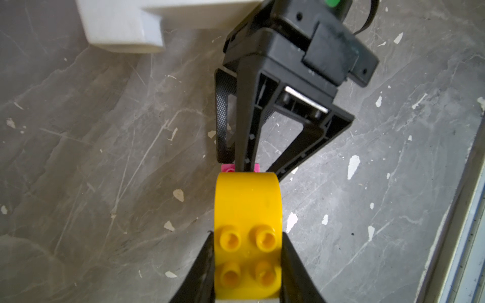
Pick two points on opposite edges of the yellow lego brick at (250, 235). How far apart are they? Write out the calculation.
Physical size ≈ 3.1 cm
Opposite edges: (214, 235), (282, 235)
Size in pixels = 282 - 214 = 68 px
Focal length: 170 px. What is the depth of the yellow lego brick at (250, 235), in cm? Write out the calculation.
Depth = focal length * physical size / size in pixels = 170 * 3.1 / 68 = 7.8 cm
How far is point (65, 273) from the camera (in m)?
0.158
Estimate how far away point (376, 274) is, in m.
0.185
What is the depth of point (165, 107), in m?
0.174
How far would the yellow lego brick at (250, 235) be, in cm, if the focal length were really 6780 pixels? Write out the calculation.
Depth = focal length * physical size / size in pixels = 6780 * 3.1 / 68 = 309.1 cm
